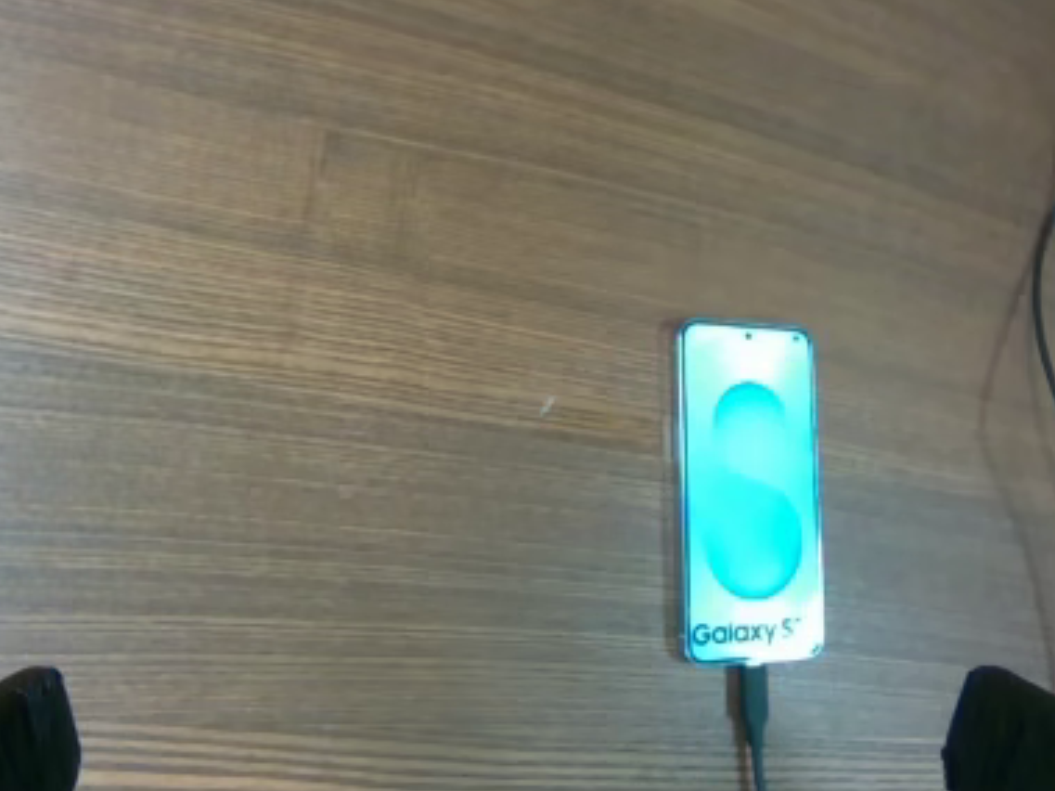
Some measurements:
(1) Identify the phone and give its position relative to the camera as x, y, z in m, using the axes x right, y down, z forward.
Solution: (0.100, 0.029, 0.393)
